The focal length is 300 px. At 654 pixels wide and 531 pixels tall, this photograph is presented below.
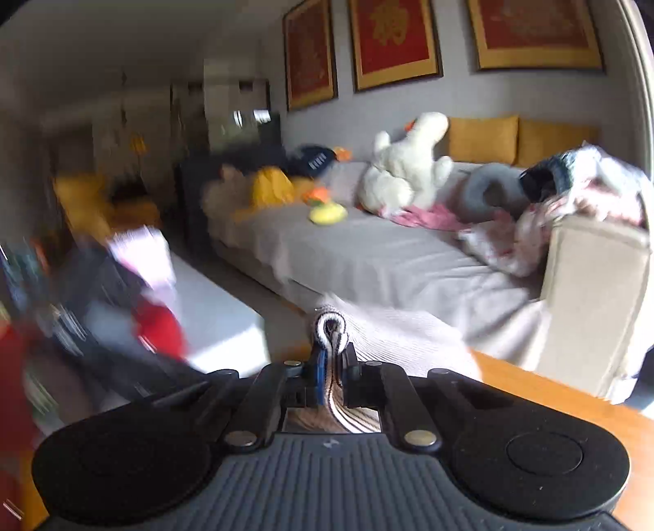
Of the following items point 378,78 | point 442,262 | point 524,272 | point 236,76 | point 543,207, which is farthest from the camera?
point 236,76

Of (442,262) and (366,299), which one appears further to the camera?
(366,299)

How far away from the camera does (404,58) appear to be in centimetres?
144.2

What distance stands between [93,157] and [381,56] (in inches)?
167.90

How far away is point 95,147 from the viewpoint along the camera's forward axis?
10.617ft

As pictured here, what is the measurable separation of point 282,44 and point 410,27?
58.07 inches

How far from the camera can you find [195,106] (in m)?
2.310

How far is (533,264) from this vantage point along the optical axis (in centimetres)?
62.6

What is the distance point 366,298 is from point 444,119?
99.5 centimetres

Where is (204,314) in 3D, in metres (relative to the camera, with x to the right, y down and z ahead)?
(-0.311, 0.094, 0.703)

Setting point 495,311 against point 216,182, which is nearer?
point 495,311

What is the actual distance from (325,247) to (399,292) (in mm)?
380

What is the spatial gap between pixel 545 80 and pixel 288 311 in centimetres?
169.4

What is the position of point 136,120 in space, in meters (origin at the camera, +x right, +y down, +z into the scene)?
(-2.847, -2.281, 3.347)

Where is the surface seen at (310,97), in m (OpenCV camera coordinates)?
(-0.164, -1.464, 2.179)

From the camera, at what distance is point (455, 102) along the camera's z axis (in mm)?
1325

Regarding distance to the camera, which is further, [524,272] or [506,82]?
[506,82]

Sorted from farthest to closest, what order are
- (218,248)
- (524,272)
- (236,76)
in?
(236,76), (218,248), (524,272)

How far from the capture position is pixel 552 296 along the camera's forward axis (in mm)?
533

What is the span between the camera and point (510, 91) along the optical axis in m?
1.071

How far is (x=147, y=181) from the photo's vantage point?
3.380 metres

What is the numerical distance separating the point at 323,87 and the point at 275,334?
6.189 feet

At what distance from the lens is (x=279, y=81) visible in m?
2.424
